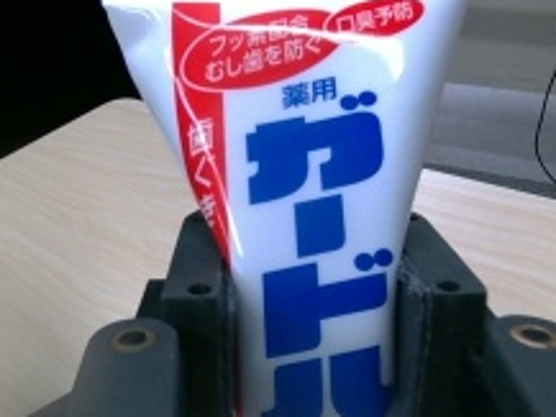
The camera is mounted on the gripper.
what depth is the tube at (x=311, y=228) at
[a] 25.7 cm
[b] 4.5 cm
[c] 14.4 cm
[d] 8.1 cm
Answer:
d
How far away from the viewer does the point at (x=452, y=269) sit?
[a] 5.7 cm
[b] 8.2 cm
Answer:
b
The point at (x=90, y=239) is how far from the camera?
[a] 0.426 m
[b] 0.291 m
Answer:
a
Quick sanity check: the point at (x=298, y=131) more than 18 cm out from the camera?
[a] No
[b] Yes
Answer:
a
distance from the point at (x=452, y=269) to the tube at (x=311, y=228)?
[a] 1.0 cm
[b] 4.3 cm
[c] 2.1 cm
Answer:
c
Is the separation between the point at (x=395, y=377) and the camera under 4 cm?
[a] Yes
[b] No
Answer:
b
